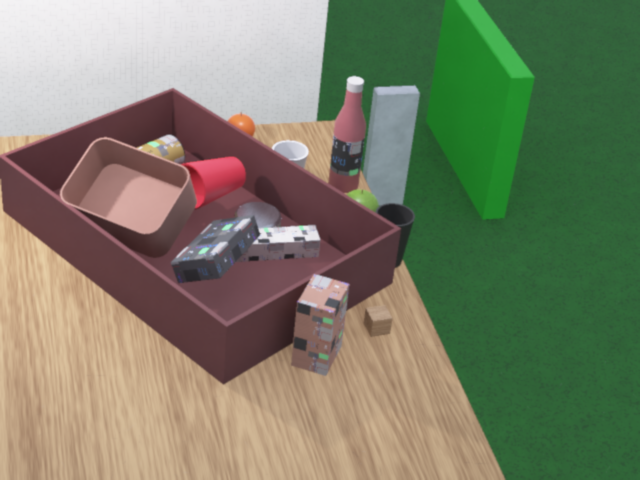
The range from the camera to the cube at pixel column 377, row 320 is 2.02m.
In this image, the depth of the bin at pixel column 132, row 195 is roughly 2.16m.
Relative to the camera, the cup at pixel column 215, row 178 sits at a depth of 2.18m.
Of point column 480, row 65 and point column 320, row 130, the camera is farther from point column 480, row 65.
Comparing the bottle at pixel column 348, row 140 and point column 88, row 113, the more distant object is point column 88, row 113.
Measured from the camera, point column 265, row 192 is 2.31m away.
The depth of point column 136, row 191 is 2.16m.
